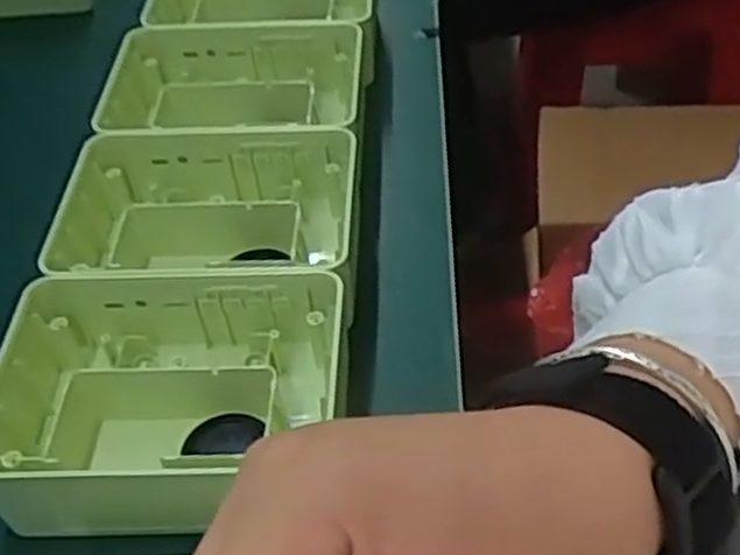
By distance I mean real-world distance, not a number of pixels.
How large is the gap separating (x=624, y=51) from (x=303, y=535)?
1638 millimetres

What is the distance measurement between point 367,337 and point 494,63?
121.0 centimetres

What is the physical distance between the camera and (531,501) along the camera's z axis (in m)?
0.183

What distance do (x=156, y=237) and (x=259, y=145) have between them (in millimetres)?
72

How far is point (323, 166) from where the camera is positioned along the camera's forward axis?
483 millimetres

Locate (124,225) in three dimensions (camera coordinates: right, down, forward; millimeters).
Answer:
(-122, -26, 461)

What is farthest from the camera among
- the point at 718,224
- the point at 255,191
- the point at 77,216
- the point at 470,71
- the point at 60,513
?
the point at 470,71

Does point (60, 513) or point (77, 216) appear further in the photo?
point (77, 216)

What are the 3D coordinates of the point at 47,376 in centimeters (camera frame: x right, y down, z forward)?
(-14.6, 4.5, 42.1)

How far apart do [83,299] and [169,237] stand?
64mm

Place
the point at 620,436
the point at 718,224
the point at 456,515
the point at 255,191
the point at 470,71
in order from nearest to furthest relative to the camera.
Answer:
the point at 456,515 → the point at 620,436 → the point at 718,224 → the point at 255,191 → the point at 470,71

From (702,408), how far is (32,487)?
24.8 cm

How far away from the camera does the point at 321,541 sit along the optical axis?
169 millimetres

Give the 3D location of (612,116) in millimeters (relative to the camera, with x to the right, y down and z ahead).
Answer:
(295, -196, 1085)

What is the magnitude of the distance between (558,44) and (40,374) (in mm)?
1299

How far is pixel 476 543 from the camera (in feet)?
0.561

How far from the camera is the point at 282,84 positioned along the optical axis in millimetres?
528

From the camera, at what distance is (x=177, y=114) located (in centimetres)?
53.5

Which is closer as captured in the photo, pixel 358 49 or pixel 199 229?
pixel 199 229

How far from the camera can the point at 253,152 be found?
48.7 cm

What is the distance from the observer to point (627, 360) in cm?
23.3

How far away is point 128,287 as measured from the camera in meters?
0.419
